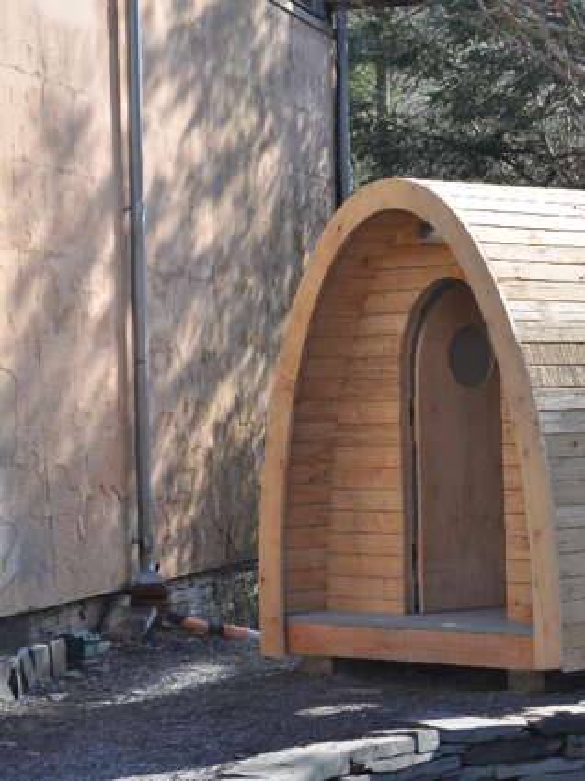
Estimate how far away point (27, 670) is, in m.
15.747
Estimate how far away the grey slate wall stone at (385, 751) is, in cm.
1221.0
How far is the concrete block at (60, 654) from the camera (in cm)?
1668.6
